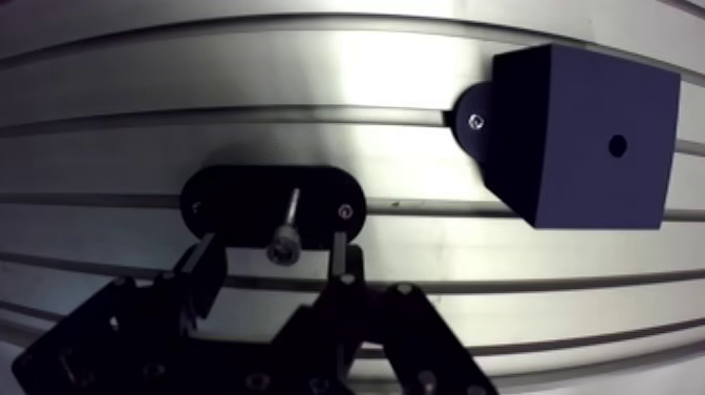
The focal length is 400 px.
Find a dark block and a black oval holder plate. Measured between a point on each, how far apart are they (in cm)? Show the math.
Dark block: at (581, 144), depth ≈ 14.1 cm
Black oval holder plate: at (236, 196), depth ≈ 21.0 cm
Offset in the image plane ≈ 15.5 cm
Depth offset = 21.0 − 14.1 = 6.9 cm
Total distance = √(offset in the image plane² + depth offset²) = √(15.5² + 6.9²) = 17.0 cm
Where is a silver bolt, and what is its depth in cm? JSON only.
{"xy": [475, 121], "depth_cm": 20.0}
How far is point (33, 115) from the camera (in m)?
0.207
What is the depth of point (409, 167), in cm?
21.6
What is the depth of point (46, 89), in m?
0.202
